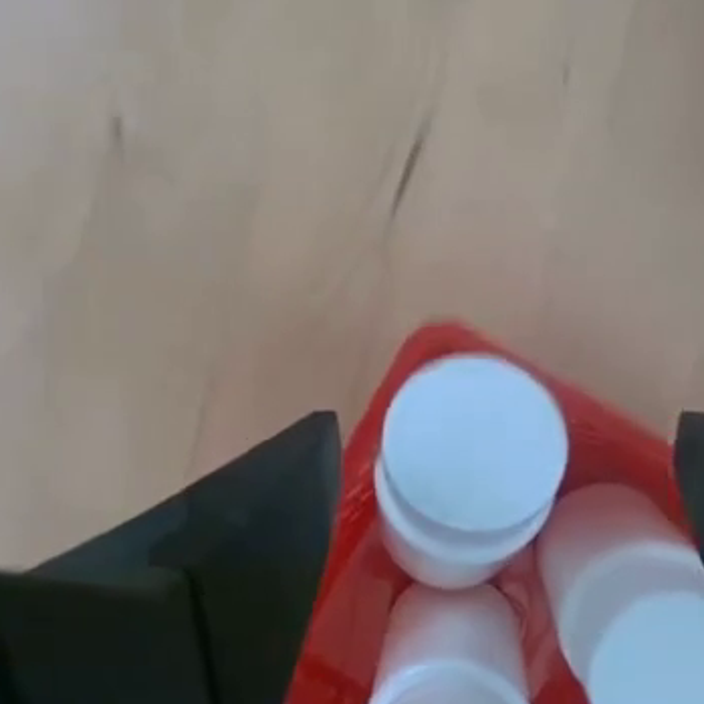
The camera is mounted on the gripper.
1. hmm, the basket at (358,466)... left of my hand or right?
1. right
2. left
2
2. offset fingertips→the upright bottle at (466,466), gripper frame, all three axes
left: 0.2 inches; down: 0.2 inches; forward: 0.3 inches
